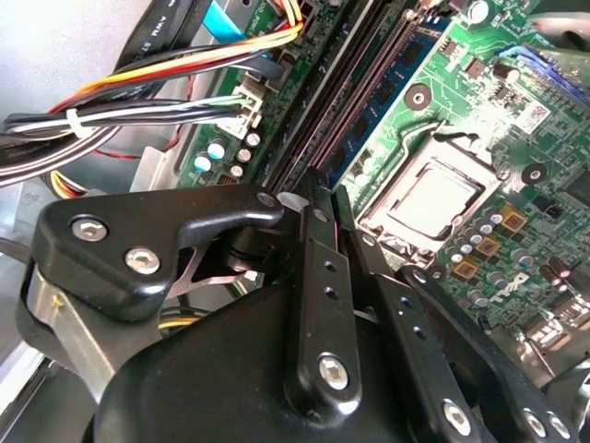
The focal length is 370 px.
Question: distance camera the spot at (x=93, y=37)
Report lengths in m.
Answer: The spot at (x=93, y=37) sits about 0.165 m away.

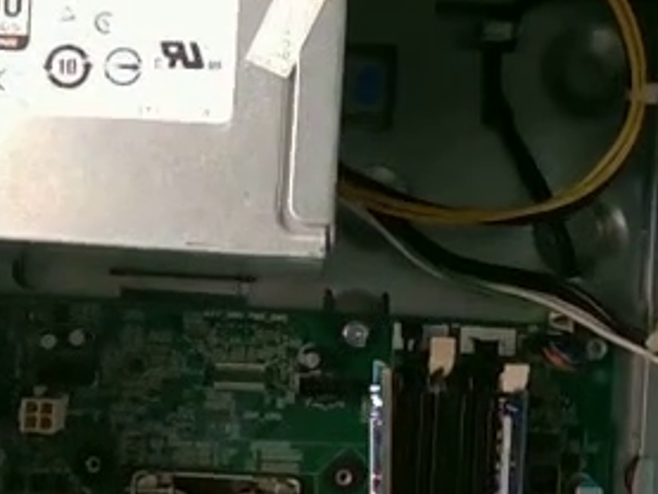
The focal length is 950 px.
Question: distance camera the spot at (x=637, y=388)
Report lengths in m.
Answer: The spot at (x=637, y=388) sits about 0.292 m away.

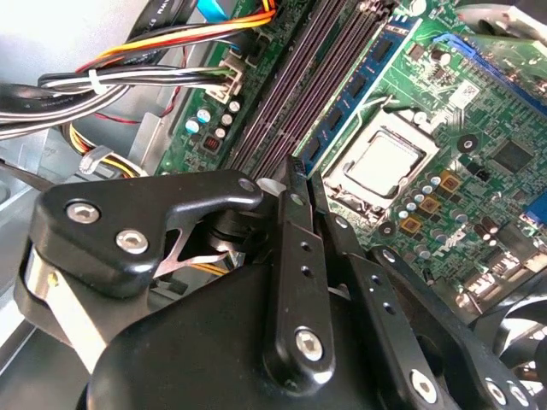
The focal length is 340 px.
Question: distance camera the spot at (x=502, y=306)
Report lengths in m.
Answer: The spot at (x=502, y=306) sits about 0.199 m away.

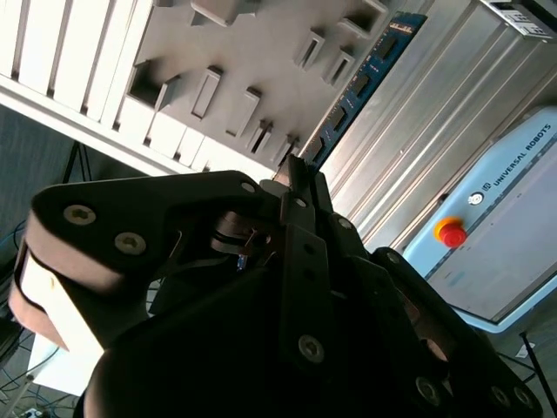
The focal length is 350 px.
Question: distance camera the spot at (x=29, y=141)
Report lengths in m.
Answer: The spot at (x=29, y=141) sits about 1.357 m away.

